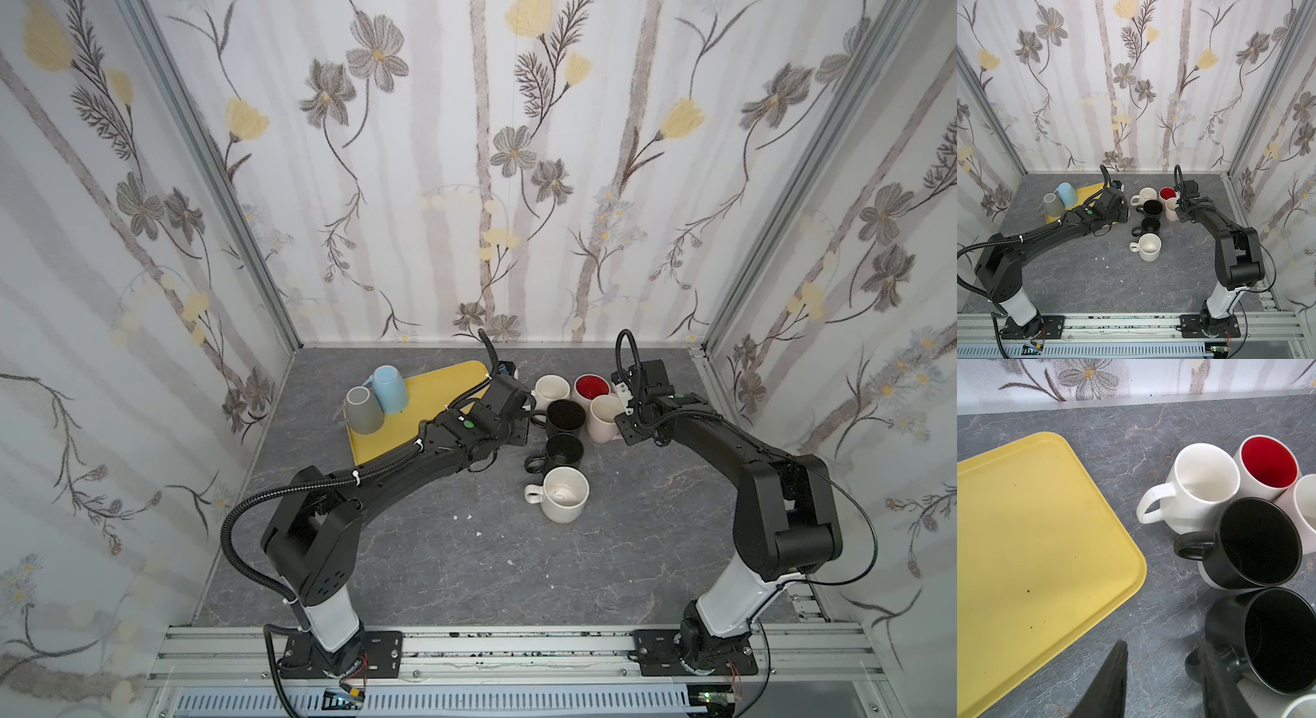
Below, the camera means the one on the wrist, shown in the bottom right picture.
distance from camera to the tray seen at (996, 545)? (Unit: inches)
approx. 10.9 in
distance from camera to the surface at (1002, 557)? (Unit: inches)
approx. 10.7 in
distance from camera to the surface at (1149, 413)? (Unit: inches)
approx. 14.5 in
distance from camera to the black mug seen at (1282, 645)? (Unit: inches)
approx. 7.9 in
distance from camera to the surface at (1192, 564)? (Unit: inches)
approx. 10.9 in
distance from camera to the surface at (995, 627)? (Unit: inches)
approx. 9.7 in
